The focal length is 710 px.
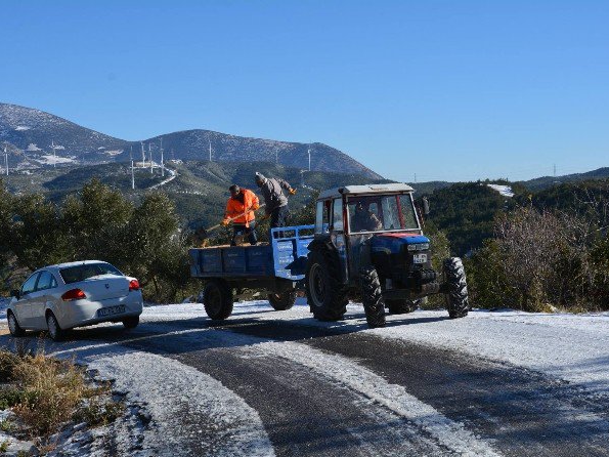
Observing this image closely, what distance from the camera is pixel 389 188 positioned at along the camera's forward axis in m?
12.1

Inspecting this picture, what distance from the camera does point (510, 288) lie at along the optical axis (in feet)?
47.8

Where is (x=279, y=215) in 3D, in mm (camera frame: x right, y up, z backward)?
(-518, 270, -14893)

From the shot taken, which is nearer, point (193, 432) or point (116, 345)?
point (193, 432)

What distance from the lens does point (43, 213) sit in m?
39.1

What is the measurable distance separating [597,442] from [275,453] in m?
2.47

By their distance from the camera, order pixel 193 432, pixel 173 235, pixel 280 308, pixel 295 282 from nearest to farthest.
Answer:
pixel 193 432, pixel 295 282, pixel 280 308, pixel 173 235

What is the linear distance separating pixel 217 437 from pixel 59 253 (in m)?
35.4

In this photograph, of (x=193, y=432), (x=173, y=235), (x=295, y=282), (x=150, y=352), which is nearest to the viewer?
(x=193, y=432)

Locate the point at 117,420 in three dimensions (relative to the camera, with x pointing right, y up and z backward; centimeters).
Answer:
(-188, -193, -712)

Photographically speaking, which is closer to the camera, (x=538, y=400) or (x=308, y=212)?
(x=538, y=400)

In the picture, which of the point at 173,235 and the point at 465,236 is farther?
the point at 465,236

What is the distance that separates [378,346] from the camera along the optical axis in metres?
9.66

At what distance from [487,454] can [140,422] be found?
340cm

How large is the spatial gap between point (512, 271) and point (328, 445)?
9.77 metres

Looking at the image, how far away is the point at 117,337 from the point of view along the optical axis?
1339cm

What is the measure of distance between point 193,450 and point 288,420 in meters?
0.99

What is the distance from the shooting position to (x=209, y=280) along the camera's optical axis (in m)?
15.1

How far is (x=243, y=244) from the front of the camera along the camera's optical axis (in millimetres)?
15257

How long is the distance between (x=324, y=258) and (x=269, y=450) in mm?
6429

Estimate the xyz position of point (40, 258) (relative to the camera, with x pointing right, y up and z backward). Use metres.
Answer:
(-14.44, -1.65, -38.70)

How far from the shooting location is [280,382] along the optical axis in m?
7.99

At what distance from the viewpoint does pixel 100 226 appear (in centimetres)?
3871
